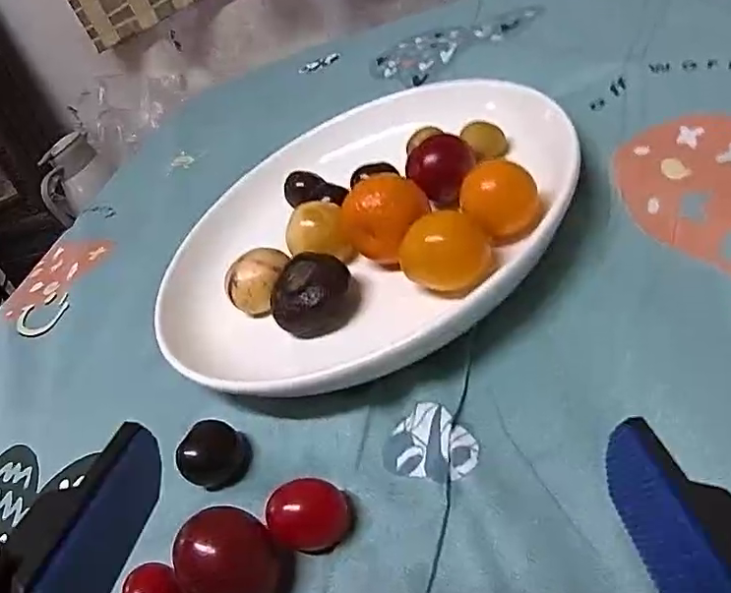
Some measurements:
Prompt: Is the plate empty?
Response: No, the plate has several round, fruit-like items on it.

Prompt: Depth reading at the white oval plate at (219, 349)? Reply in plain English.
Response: Relative to the camera, the white oval plate at (219, 349) sits at a depth of 32.5 centimetres.

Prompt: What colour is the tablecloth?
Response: The tablecloth is teal with printed patterns.

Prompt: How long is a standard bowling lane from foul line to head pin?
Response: It is 60 feet, or about 18.3 metres, long.

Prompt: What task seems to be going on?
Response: Small round fruits seem to be being picked up or placed between the table and the dish.

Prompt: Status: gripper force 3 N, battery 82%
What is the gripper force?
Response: 3 N

